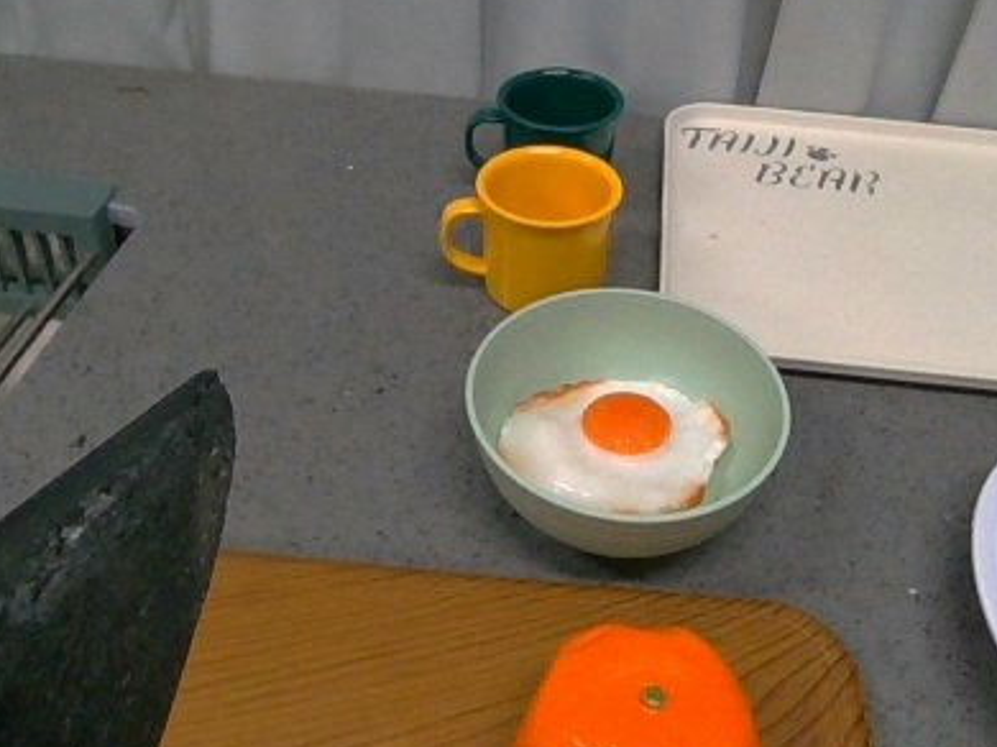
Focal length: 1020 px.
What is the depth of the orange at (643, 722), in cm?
30.2
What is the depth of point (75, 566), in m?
0.072
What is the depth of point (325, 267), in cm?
58.3
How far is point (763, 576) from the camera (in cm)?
42.3
